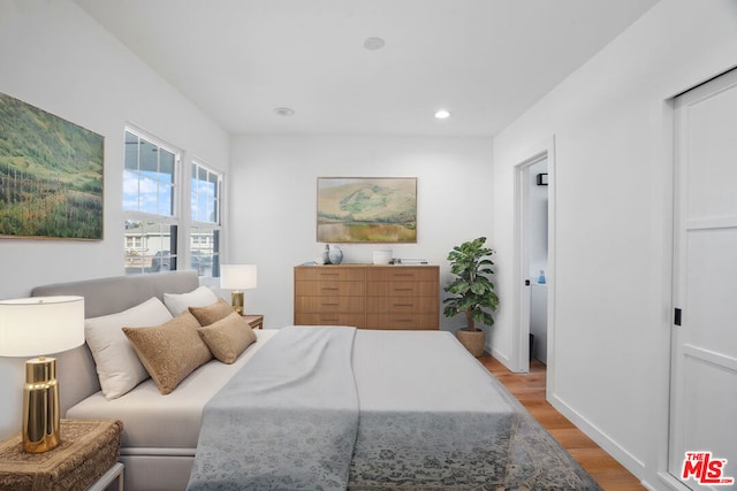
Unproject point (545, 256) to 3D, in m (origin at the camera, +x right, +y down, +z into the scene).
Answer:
(2.19, 0.14, 4.70)

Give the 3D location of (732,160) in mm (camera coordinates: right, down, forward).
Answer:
(1627, -380, 1689)

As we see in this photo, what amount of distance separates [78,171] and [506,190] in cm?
385

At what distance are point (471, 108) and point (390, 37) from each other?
154 centimetres

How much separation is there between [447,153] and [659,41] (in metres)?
2.71

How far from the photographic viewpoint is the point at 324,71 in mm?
2904

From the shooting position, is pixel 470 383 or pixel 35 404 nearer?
pixel 35 404

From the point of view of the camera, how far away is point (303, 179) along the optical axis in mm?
4680

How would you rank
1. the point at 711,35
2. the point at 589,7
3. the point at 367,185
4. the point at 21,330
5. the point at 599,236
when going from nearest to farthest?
the point at 21,330 < the point at 711,35 < the point at 589,7 < the point at 599,236 < the point at 367,185

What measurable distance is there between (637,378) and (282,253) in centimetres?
367

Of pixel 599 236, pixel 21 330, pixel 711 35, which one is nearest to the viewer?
pixel 21 330

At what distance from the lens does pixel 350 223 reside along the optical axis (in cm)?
467

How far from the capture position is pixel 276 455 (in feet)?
5.00

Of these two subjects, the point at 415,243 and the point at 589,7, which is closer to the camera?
the point at 589,7

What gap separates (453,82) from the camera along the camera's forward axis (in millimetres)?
3086

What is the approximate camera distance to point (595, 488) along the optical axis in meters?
1.40

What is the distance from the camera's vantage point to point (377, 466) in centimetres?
154

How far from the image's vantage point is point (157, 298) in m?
2.60

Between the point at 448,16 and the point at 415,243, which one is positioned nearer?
the point at 448,16

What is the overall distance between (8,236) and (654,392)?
10.8 ft

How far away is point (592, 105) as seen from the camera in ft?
8.66

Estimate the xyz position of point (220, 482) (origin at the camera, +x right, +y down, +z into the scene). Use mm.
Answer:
(-571, 916, 1461)

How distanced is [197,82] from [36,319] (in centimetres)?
236
